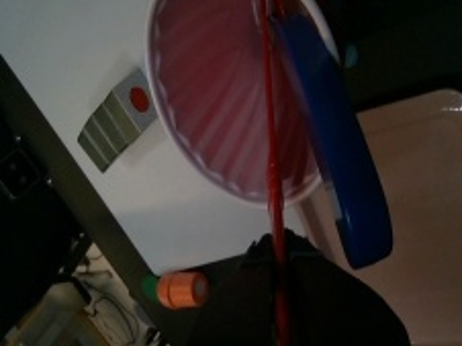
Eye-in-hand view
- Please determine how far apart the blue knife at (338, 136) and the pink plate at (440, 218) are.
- The distance is about 18.6 centimeters.
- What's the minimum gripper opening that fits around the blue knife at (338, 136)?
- Approximately 1.6 centimeters.
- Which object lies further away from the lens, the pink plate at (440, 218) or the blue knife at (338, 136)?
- The pink plate is more distant.
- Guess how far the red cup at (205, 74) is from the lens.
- The red cup at (205, 74) sits about 19.8 centimeters away.
